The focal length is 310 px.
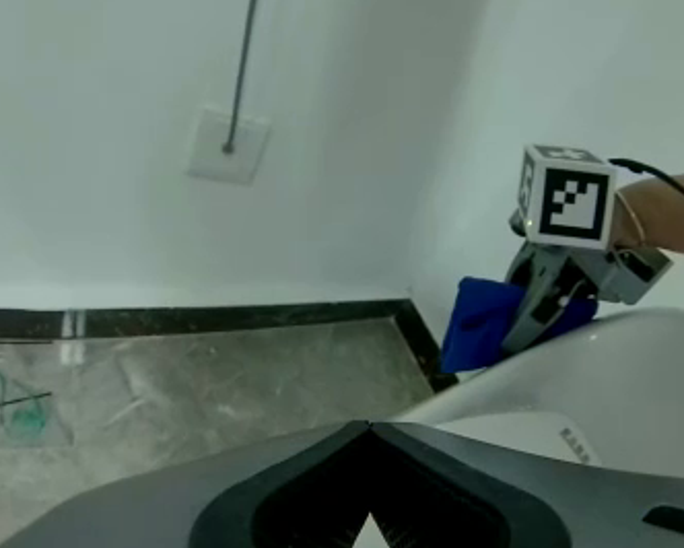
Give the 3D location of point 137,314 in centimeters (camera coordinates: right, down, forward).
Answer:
(-37.3, 7.3, 51.2)

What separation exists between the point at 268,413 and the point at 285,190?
427 millimetres

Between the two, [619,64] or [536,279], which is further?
[619,64]

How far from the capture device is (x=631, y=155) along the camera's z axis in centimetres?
44.4

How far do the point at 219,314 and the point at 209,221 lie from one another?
0.750 feet

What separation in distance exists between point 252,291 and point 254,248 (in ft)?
0.371

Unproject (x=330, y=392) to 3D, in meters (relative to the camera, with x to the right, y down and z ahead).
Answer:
(-0.027, 0.270, 0.683)

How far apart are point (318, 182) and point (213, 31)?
0.261m

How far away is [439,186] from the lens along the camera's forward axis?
60.6cm

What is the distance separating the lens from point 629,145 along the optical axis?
444 mm

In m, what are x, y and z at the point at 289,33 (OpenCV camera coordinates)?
(-0.063, -0.273, 0.301)

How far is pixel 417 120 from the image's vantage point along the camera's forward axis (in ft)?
1.512

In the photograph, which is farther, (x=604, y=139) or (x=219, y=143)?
(x=604, y=139)

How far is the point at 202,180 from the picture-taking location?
1.322 ft

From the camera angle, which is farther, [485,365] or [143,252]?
[143,252]

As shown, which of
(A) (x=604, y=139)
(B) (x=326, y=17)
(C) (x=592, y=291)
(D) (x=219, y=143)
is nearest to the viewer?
(C) (x=592, y=291)

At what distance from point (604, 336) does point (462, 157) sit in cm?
44.7

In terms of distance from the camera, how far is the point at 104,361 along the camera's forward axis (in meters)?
0.492

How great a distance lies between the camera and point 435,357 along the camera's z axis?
2.725 ft

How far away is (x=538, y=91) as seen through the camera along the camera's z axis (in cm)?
49.8

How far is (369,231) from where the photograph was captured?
625mm

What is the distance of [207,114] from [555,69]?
24.85 inches

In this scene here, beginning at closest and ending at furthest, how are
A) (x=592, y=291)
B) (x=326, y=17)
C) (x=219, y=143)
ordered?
1. (x=592, y=291)
2. (x=326, y=17)
3. (x=219, y=143)
